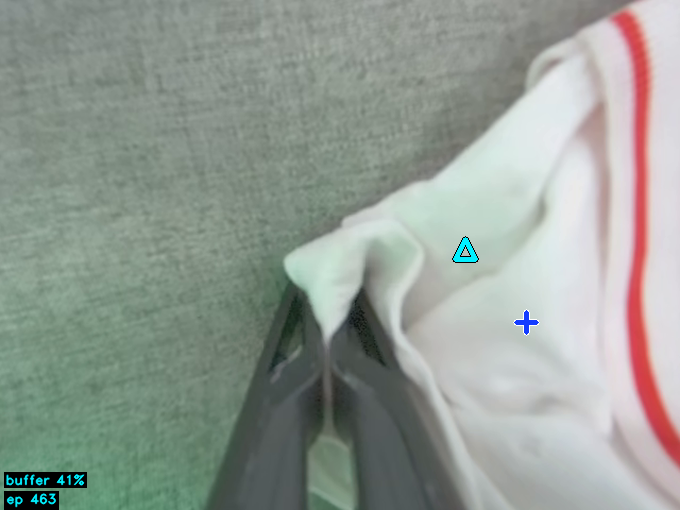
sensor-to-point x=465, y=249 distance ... 3 inches
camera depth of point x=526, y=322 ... 3 inches
